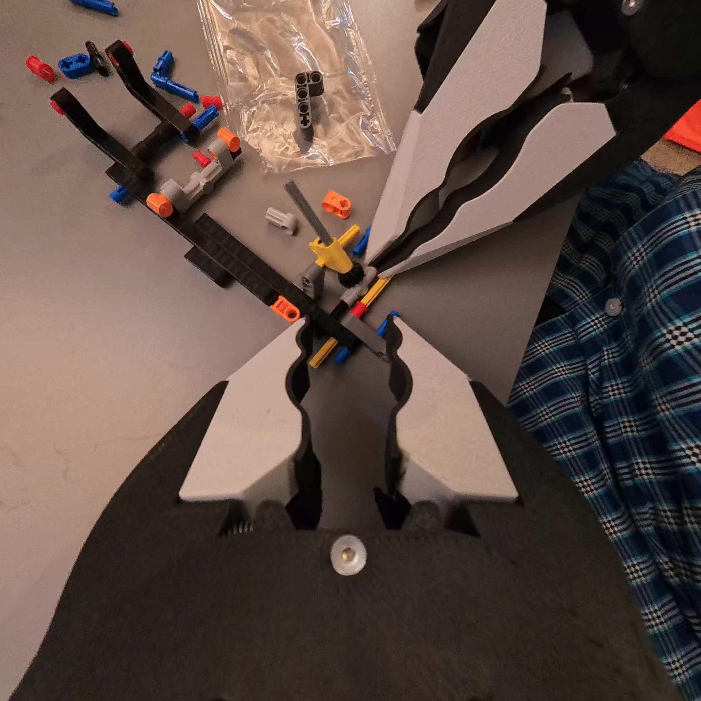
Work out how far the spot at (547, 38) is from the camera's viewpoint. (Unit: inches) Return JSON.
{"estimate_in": 4.0}
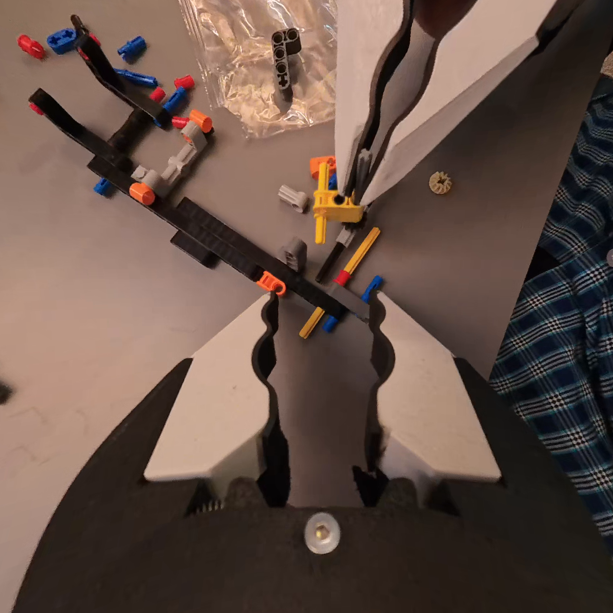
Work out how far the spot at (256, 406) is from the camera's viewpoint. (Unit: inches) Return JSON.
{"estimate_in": 3.0}
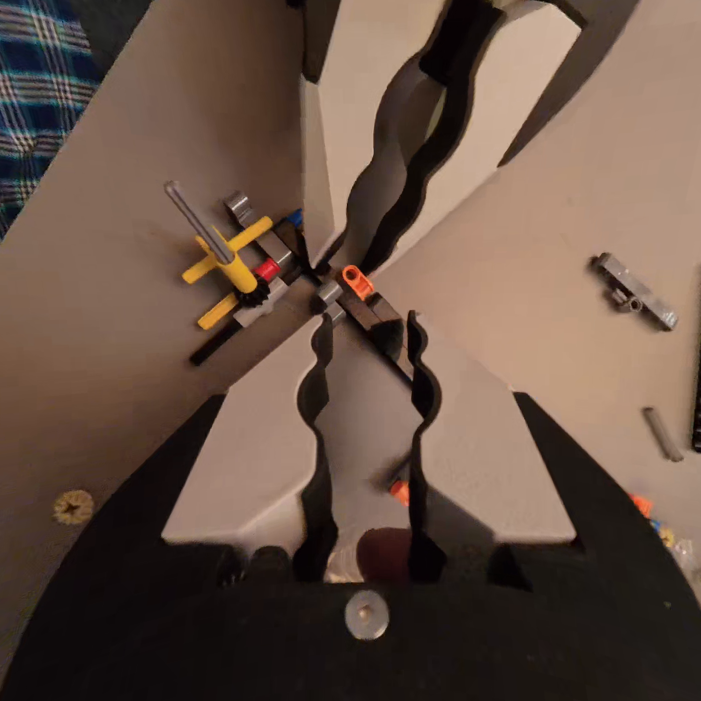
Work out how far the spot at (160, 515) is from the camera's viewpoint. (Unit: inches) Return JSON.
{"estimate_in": 2.6}
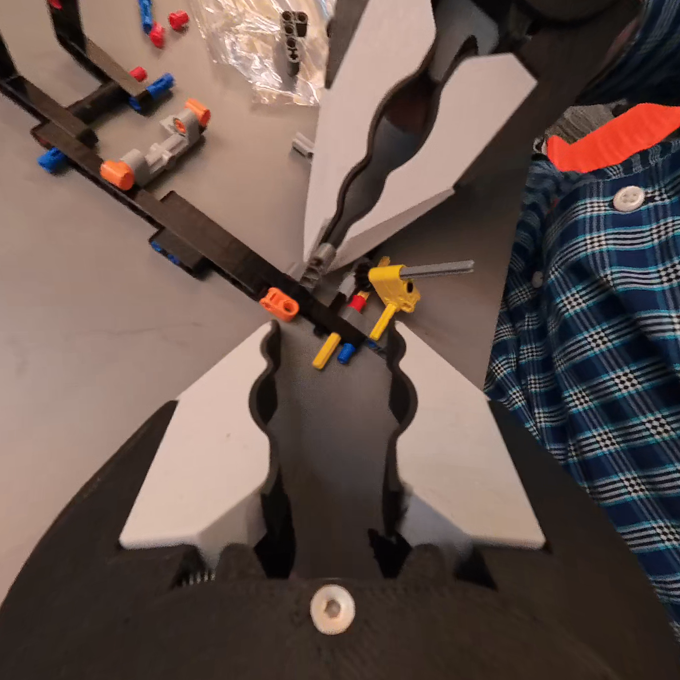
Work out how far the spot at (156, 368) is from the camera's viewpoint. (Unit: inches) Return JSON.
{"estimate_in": 5.2}
